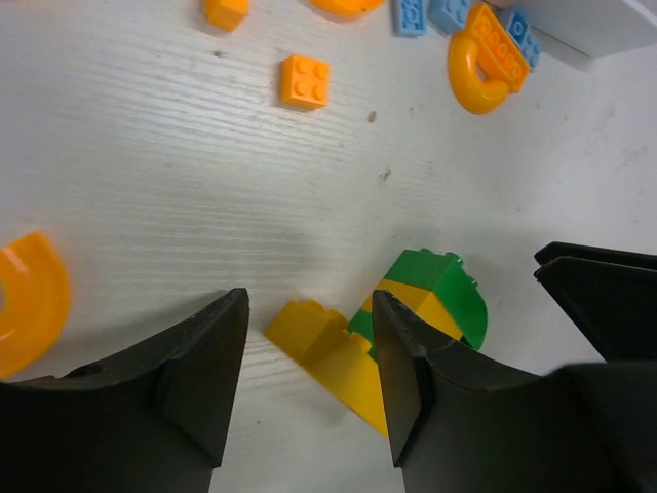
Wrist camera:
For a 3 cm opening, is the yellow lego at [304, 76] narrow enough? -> yes
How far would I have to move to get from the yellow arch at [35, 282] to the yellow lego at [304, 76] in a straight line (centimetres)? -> 11.2 cm
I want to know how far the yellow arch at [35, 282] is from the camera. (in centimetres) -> 11.5 cm
